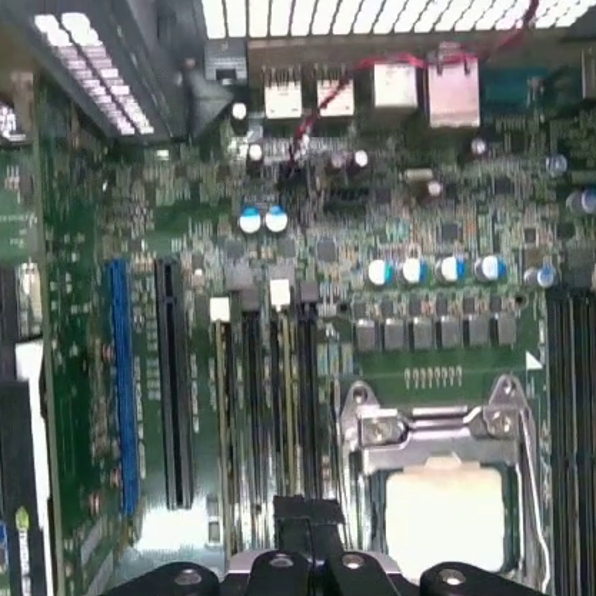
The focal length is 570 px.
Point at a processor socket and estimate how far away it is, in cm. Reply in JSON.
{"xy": [443, 503], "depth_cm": 20.4}
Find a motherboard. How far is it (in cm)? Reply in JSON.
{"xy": [443, 197], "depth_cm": 20.6}
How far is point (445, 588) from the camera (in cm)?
10.1
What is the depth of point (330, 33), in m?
0.169
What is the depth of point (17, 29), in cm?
11.4
